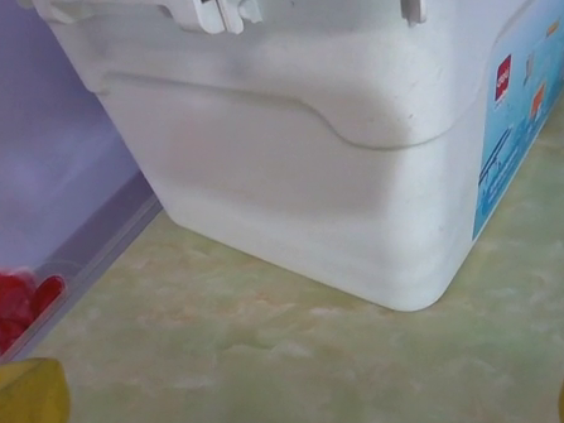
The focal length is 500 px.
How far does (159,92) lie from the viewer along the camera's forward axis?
221 millimetres

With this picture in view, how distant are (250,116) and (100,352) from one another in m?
0.152

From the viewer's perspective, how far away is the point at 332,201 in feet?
0.658

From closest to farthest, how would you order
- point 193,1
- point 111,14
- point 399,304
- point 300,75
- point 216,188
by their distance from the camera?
point 193,1
point 300,75
point 111,14
point 399,304
point 216,188

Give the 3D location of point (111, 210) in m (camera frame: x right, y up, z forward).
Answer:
(-0.138, 0.001, 0.408)

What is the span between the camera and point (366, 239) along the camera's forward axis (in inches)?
8.07

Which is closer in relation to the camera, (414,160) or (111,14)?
(414,160)

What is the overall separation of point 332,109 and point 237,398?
136 millimetres

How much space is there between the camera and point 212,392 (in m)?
0.228

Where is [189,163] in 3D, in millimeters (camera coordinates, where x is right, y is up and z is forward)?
(-46, 24, 254)

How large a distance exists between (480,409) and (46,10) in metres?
0.229

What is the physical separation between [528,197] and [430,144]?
0.147 metres

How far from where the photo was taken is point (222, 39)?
6.63 inches

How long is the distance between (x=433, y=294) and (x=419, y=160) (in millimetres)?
84

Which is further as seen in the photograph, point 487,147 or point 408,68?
point 487,147

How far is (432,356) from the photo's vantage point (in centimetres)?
21.5

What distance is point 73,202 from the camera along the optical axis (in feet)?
1.241

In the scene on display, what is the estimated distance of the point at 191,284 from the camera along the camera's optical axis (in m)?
0.286

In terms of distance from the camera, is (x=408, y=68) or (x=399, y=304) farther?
(x=399, y=304)

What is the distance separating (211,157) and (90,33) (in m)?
0.074

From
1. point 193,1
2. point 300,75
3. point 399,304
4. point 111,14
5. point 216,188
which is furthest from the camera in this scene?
point 216,188

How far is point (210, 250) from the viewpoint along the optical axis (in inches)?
11.99

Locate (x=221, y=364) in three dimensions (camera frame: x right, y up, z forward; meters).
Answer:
(-0.029, -0.072, 0.238)
